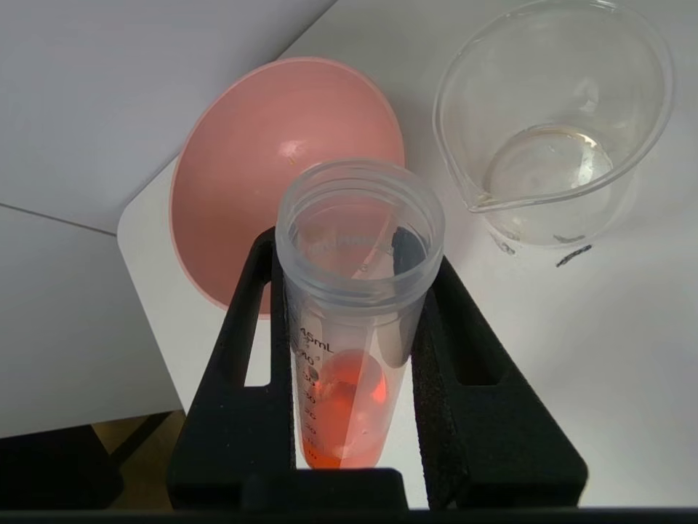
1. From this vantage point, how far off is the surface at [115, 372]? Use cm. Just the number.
66.3
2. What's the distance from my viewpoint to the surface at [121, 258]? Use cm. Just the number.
46.5
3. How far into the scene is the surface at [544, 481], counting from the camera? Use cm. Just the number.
6.5
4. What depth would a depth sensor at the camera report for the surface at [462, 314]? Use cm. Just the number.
9.6
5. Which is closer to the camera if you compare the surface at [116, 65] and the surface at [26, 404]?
surface at [116, 65]
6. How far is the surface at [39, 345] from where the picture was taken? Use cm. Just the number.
50.5
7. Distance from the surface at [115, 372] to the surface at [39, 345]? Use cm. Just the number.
17.3
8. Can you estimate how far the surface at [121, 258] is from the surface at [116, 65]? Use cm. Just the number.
22.7
